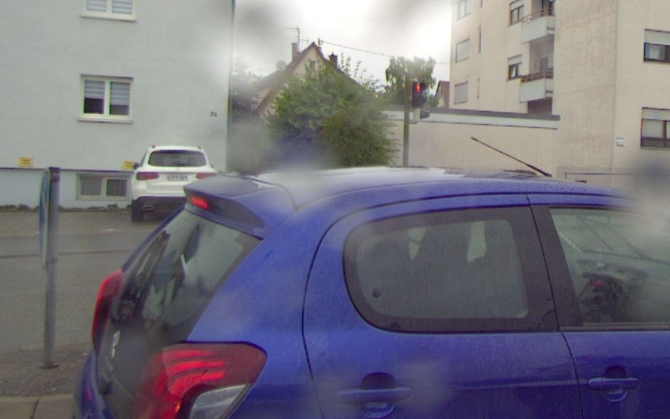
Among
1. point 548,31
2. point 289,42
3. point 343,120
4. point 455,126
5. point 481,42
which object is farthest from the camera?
point 289,42

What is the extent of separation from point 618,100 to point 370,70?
13783mm

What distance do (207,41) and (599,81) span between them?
1603cm

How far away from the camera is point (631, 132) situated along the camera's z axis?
28.2 meters

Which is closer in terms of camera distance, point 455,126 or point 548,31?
point 455,126

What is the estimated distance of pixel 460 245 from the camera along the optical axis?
3.08 metres

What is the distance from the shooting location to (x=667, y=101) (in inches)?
1120

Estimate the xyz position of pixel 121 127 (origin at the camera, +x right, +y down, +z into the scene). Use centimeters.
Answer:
(-561, -213, 2071)

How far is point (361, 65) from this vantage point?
61.8 ft

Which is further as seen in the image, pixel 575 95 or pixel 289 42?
pixel 289 42

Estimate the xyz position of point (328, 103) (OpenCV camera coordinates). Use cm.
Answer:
(-13, -244, 1793)

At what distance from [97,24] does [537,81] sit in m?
19.9

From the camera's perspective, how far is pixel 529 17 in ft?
110

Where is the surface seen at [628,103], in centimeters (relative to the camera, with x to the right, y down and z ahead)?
(1161, -401, 2807)

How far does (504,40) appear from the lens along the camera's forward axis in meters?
37.3

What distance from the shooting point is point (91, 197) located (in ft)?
68.1

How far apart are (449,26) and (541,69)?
1909 cm

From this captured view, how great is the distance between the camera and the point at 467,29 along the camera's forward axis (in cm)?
4744

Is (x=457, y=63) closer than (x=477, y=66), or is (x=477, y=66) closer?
(x=477, y=66)

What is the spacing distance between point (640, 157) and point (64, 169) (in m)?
20.7

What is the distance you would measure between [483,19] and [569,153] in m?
12.3

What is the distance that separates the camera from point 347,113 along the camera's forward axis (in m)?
16.9

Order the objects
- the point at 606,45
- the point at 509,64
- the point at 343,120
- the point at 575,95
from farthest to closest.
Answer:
the point at 509,64, the point at 575,95, the point at 606,45, the point at 343,120
